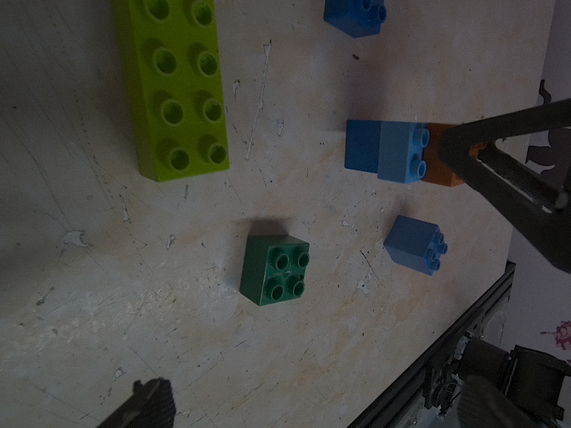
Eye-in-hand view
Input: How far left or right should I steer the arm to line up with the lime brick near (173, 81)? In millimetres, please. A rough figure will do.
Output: left: 51
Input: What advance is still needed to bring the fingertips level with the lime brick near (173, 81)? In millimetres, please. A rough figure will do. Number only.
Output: 65
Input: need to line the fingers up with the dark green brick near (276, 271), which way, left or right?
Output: left
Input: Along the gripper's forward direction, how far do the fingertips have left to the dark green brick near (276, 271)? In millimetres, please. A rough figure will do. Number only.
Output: 83
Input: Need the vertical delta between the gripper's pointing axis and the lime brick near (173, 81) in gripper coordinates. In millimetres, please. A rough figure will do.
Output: up: 75
